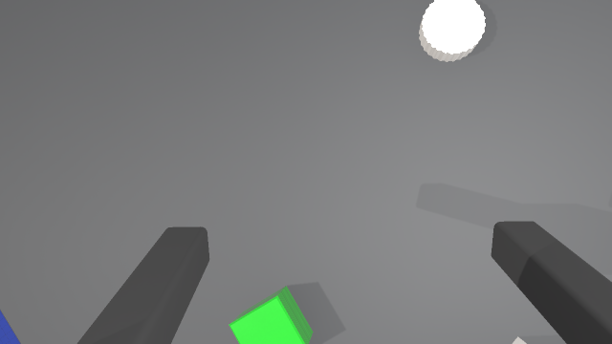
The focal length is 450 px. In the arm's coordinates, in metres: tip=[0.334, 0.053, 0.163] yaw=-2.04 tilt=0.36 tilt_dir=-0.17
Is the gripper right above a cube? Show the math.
Cube: pixel (273, 322)
Spot straight below the gripper: (354, 223)
Gap right in the image ≈ -0.037 m
Gap up in the image ≈ -0.044 m
Image right, in the arm's axes = (cos(yaw), sin(yaw)) = (cos(-2.04), sin(-2.04)) = (-0.452, -0.892)
Image up, in the arm's axes = (-sin(yaw), cos(yaw)) = (0.892, -0.452)
Move = gap right · image right + gap up · image up = -0.037 · (-0.452, -0.892) + (-0.044) · (0.892, -0.452) = (-0.023, 0.053) m
New position = tip + move = (0.334, 0.053) + (-0.023, 0.053) = (0.311, 0.106) m
Length of the move = √((-0.023)² + 0.053²) = 0.058 m
Lined up (within 0.02 m)? 0.058 ≥ 0.02, so no
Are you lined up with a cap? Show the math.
Cap: pixel (451, 29)
Spot straight below the gripper: (354, 223)
Gap right in the image ≈ 0.050 m
Gap up in the image ≈ 0.095 m
Image right, in the arm's axes = (cos(yaw), sin(yaw)) = (cos(-2.04), sin(-2.04)) = (-0.452, -0.892)
Image up, in the arm's axes = (-sin(yaw), cos(yaw)) = (0.892, -0.452)
Move = gap right · image right + gap up · image up = 0.050 · (-0.452, -0.892) + 0.095 · (0.892, -0.452) = (0.062, -0.088) m
New position = tip + move = (0.334, 0.053) + (0.062, -0.088) = (0.396, -0.035) m
Length of the move = √(0.062² + (-0.088)²) = 0.108 m
Lined up (within 0.02 m)? 0.108 ≥ 0.02, so no
